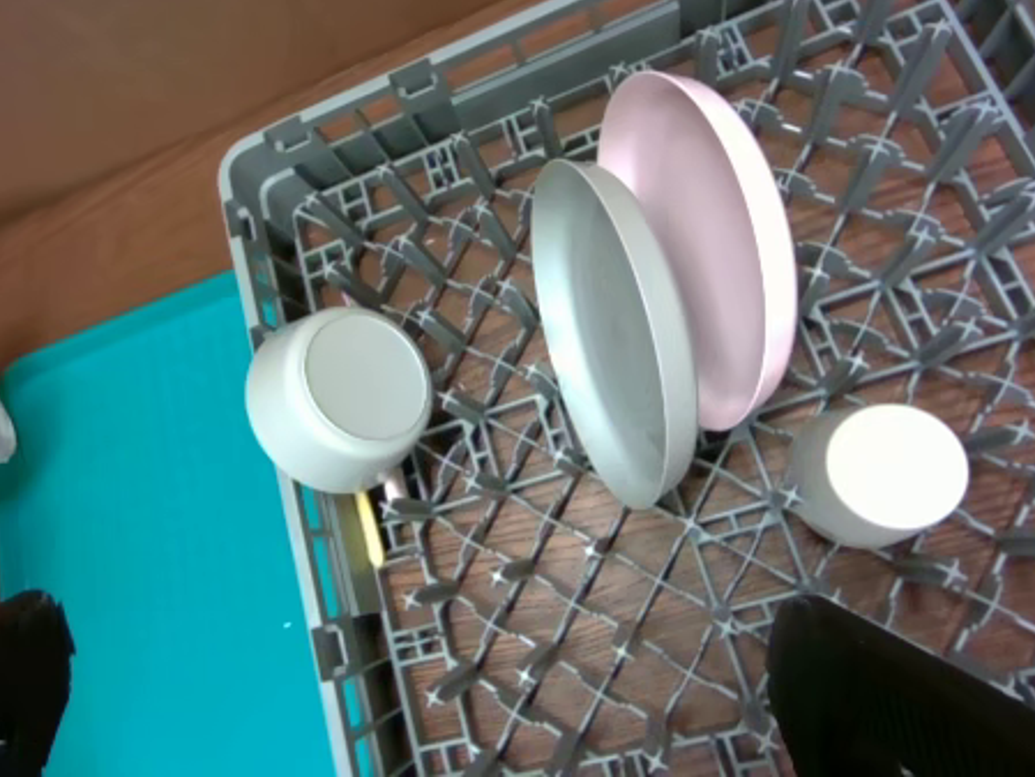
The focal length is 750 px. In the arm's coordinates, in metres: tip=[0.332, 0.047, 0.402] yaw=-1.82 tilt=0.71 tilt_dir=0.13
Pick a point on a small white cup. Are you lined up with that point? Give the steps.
Small white cup: pixel (877, 457)
Spot straight below the gripper: (613, 547)
Offset right in the picture ~ 0.126 m
Offset up in the picture ~ 0.044 m
Picture right, in the arm's axes = (cos(yaw), sin(yaw)) = (cos(-1.82), sin(-1.82)) = (-0.247, -0.969)
Picture up, in the arm's axes = (-sin(yaw), cos(yaw)) = (0.969, -0.247)
Move = offset right * picture right + offset up * picture up = 0.126 * (-0.247, -0.969) + 0.044 * (0.969, -0.247) = (0.012, -0.133) m
Target = tip + move = (0.332, 0.047) + (0.012, -0.133) = (0.344, -0.086) m
Distance to move = sqrt(0.012**2 + (-0.133)**2) = 0.134 m
Lined up (within 0.02 m)? 0.134 >= 0.02, so no
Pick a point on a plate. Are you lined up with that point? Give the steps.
Plate: pixel (678, 144)
Spot straight below the gripper: (613, 547)
Offset right in the picture ~ 0.049 m
Offset up in the picture ~ 0.203 m
Picture right, in the arm's axes = (cos(yaw), sin(yaw)) = (cos(-1.82), sin(-1.82)) = (-0.247, -0.969)
Picture up, in the arm's axes = (-sin(yaw), cos(yaw)) = (0.969, -0.247)
Move = offset right * picture right + offset up * picture up = 0.049 * (-0.247, -0.969) + 0.203 * (0.969, -0.247) = (0.185, -0.098) m
Target = tip + move = (0.332, 0.047) + (0.185, -0.098) = (0.517, -0.051) m
Distance to move = sqrt(0.185**2 + (-0.098)**2) = 0.209 m
Lined up (within 0.02 m)? 0.209 >= 0.02, so no
